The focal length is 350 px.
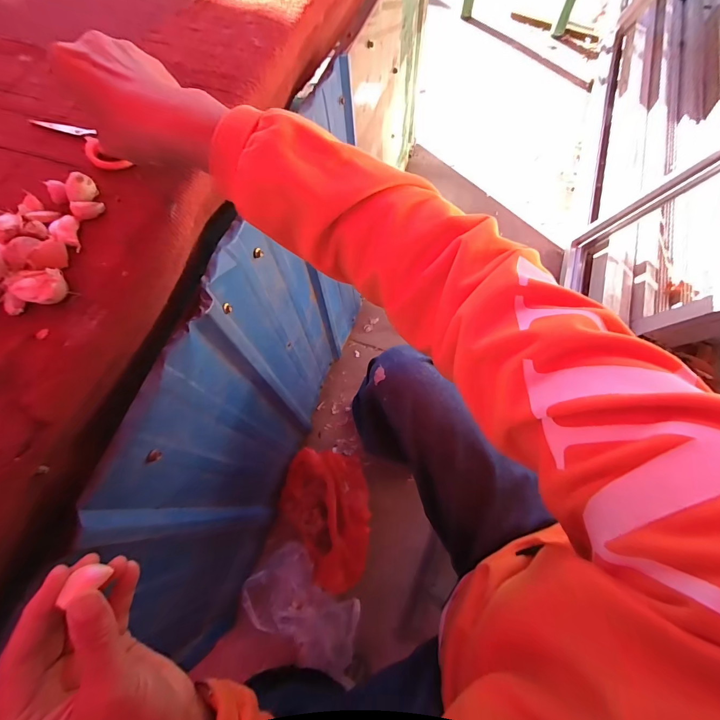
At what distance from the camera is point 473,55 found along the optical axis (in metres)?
1.59

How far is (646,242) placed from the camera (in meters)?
1.09

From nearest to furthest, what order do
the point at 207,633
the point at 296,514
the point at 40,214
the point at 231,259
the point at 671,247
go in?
1. the point at 40,214
2. the point at 231,259
3. the point at 207,633
4. the point at 296,514
5. the point at 671,247

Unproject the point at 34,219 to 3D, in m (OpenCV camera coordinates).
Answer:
(-0.266, -0.115, 0.296)

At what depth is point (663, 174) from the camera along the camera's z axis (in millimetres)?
1167

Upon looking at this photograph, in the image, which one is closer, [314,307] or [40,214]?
[40,214]

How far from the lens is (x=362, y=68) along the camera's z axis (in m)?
0.62

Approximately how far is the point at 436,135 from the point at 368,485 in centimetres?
135.2

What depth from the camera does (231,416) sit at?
50.7cm

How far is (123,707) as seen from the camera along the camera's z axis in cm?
21.1

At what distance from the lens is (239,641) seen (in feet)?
2.50

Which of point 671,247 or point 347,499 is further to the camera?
point 671,247

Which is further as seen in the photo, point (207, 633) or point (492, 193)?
point (492, 193)

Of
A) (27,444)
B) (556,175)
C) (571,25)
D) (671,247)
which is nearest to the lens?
(27,444)

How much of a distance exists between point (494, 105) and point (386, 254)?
5.424ft

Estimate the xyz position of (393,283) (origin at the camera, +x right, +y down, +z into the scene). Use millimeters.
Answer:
(24, -54, 247)

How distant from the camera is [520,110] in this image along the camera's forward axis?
1.43m

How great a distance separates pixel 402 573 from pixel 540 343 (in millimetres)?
802

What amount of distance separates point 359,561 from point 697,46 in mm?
2353

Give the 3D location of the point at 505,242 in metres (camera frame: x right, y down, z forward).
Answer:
(0.098, -0.079, 0.234)

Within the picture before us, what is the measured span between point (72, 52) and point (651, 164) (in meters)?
1.62

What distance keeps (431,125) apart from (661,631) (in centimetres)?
166.6

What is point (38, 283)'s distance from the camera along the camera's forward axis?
26.5cm
